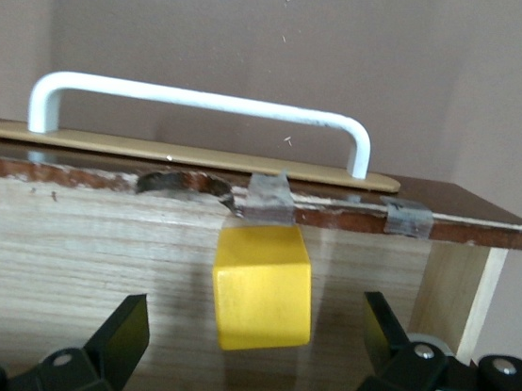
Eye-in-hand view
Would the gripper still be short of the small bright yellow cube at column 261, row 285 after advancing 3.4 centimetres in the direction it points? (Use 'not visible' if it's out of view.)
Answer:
no
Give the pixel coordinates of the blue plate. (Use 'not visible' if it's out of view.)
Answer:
not visible
